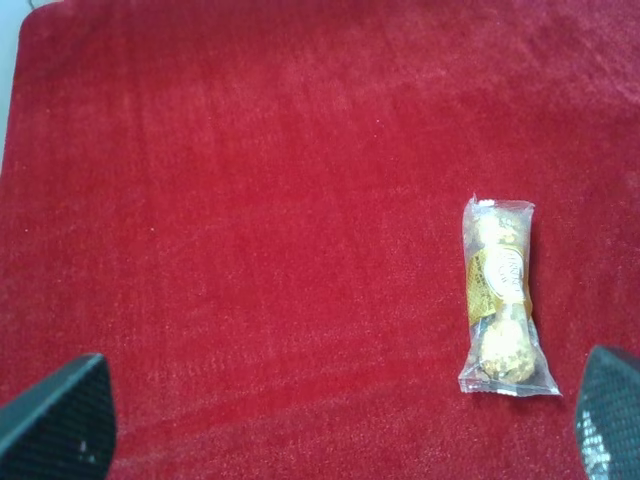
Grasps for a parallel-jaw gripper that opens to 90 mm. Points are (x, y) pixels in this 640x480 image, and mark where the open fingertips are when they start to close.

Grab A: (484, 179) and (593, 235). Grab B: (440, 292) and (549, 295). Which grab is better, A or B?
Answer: B

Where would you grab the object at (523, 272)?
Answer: [[447, 291], [544, 303]]

